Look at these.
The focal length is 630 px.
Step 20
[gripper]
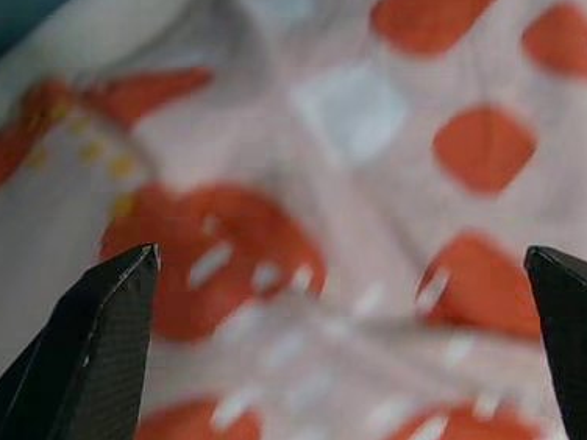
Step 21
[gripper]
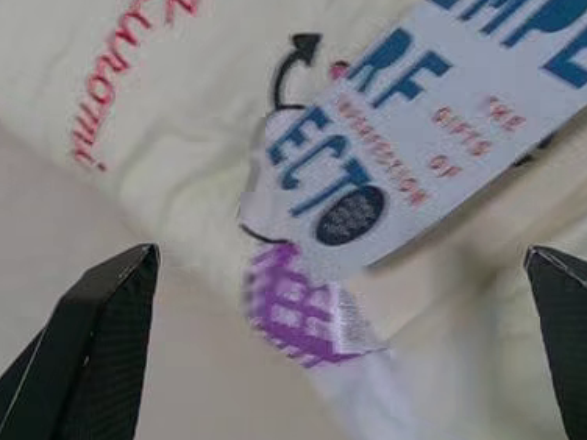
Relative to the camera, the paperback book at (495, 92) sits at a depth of 9.7 inches.
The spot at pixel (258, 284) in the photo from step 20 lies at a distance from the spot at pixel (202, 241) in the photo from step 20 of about 0.9 inches.
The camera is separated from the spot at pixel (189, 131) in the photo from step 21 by 14.0 inches.
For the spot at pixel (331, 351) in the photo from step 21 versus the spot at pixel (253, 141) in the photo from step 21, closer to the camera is the spot at pixel (331, 351) in the photo from step 21.
